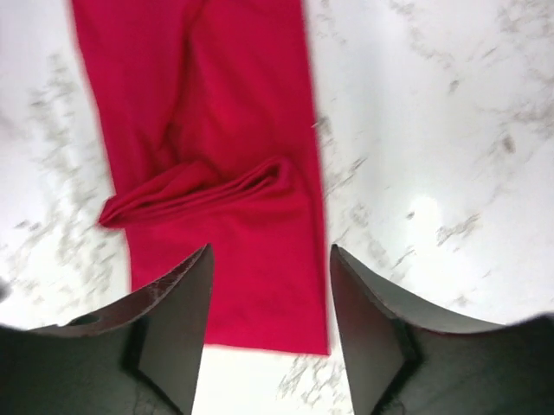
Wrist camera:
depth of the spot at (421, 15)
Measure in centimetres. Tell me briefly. Looking through the camera, the spot at (421, 15) is about 23.7 centimetres away.
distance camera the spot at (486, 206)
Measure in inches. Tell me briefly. The spot at (486, 206) sits 9.6 inches from the camera.
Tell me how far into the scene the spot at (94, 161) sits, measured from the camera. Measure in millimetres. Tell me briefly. The spot at (94, 161) is at a depth of 340 millimetres.
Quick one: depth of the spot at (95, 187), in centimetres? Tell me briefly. The camera is separated from the spot at (95, 187) by 34.4 centimetres.
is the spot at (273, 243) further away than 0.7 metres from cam No.
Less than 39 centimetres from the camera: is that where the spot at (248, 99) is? Yes.
